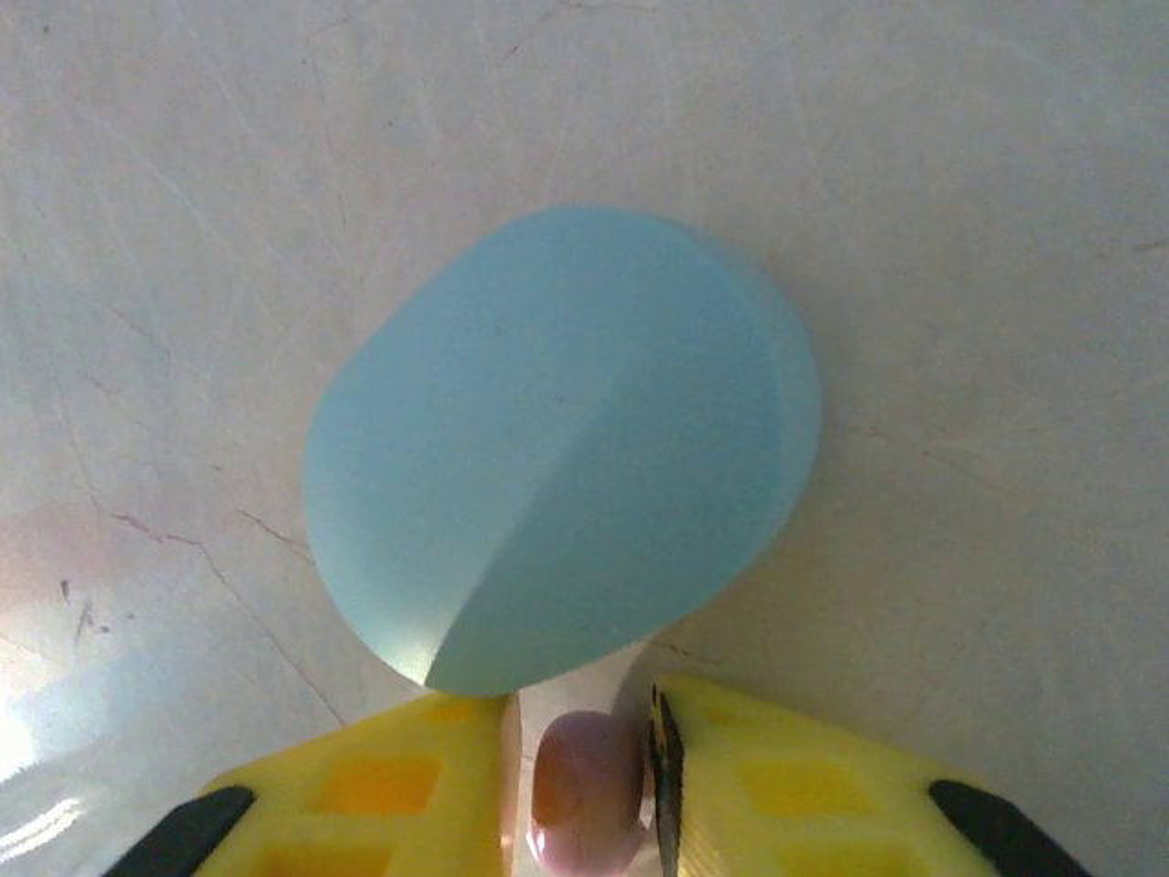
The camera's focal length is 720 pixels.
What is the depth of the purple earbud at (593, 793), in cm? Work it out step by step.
True span ~ 1.4 cm
Edges: (532, 793), (642, 793)
Apparent span = 642 - 532 = 110 px
Distance = focal length * true span / apparent span = 720 * 1.4 / 110 = 9.2 cm
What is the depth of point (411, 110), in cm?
9.6
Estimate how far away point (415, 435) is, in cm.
7.2
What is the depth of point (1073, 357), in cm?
6.6
